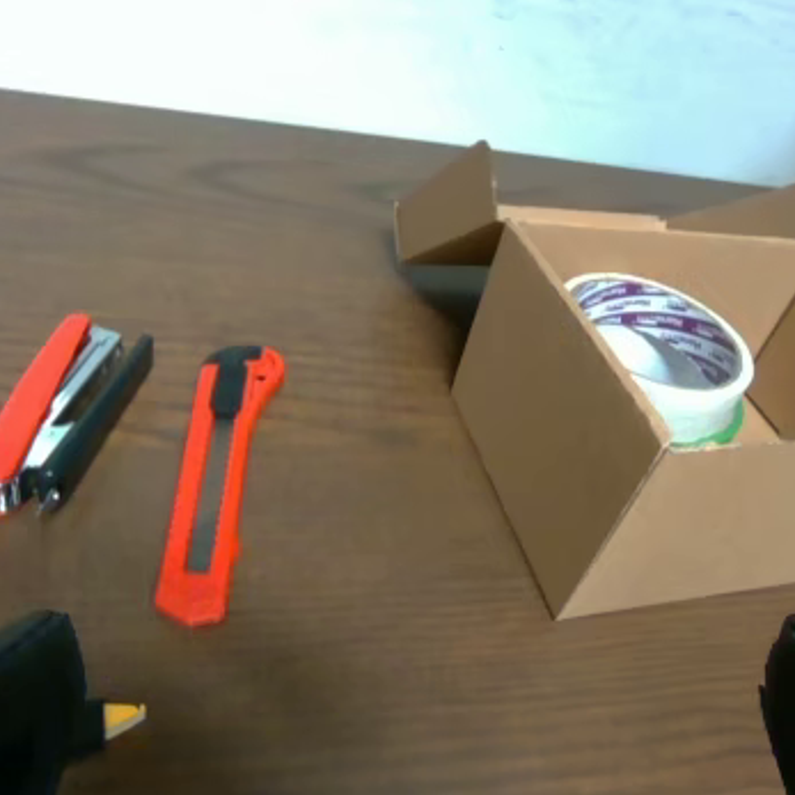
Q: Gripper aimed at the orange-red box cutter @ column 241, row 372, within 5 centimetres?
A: no
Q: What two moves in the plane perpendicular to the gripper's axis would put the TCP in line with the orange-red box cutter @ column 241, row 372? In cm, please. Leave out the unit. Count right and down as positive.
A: (-8, 7)
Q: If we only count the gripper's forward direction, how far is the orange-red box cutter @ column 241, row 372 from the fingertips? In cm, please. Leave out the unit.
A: 24
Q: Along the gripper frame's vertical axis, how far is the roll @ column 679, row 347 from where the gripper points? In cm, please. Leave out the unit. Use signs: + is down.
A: 6
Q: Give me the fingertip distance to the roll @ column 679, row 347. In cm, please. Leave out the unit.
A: 28
